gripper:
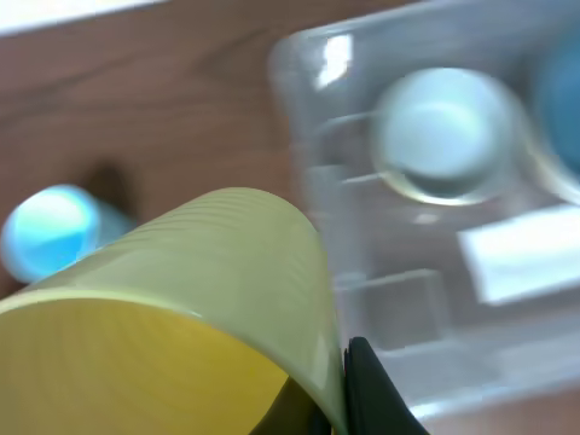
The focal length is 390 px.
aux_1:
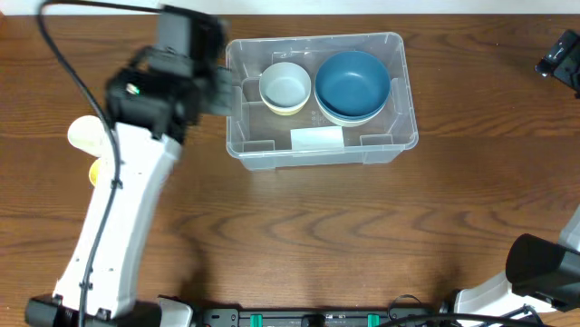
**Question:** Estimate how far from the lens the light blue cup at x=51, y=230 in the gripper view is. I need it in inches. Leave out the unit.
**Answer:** 15.3

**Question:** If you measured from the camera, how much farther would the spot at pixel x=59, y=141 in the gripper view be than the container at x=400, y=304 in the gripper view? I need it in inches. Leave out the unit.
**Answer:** 3.9

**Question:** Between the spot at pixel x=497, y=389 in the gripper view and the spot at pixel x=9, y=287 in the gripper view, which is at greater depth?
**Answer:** spot at pixel x=9, y=287 in the gripper view

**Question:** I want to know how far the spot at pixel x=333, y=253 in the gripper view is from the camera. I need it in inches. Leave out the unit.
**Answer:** 15.4

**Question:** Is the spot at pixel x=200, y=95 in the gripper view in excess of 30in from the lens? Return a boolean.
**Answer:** false

